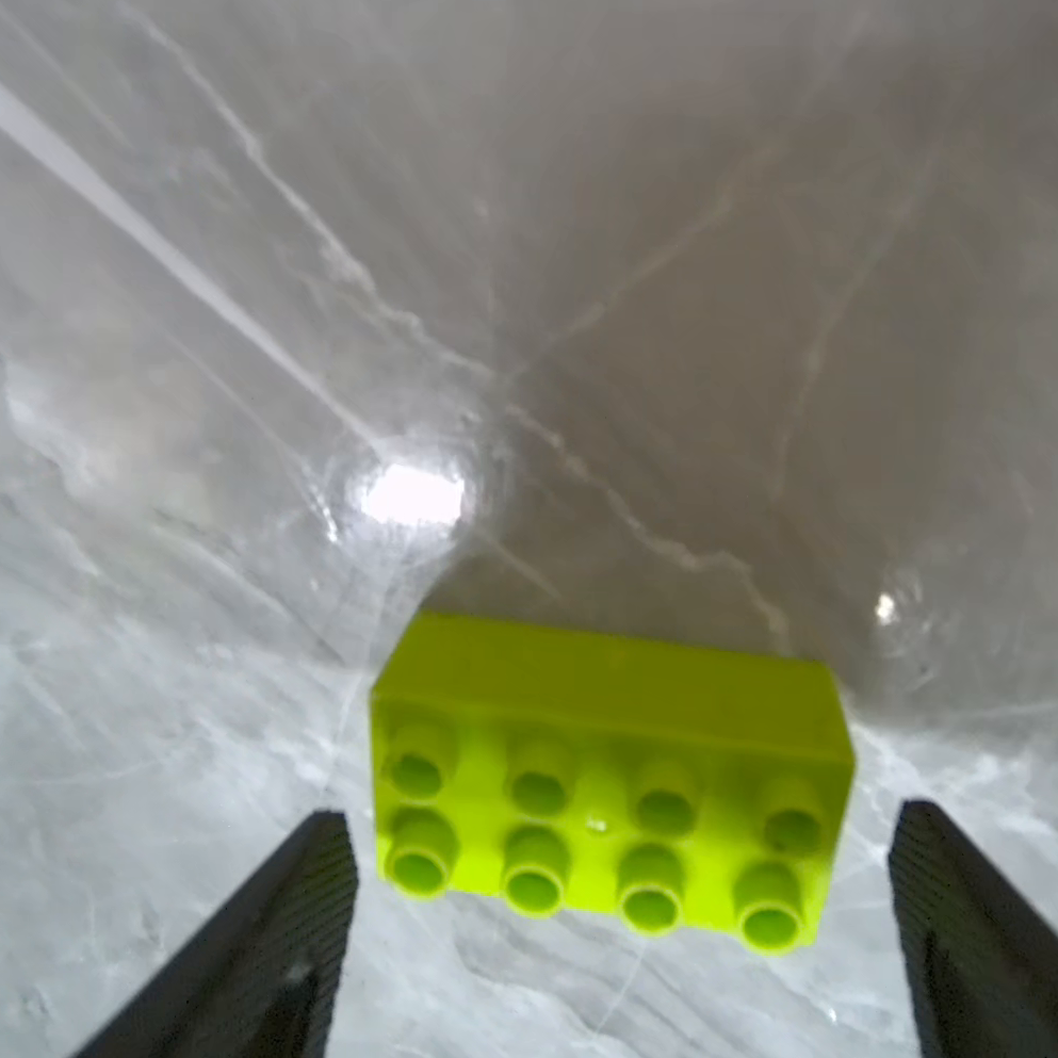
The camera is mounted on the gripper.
The object referred to as the yellow lego brick located at (598,772) is roughly 6 cm long.
Seen from the camera, the yellow lego brick located at (598,772) lies at a depth of 9 cm.
